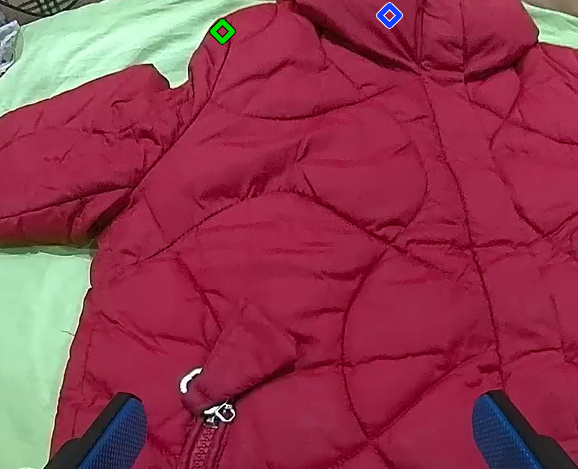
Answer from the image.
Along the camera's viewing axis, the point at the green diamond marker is 13 inches out.
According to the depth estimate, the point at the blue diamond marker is 12 inches from the camera.
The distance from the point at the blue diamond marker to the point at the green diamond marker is 6 inches.
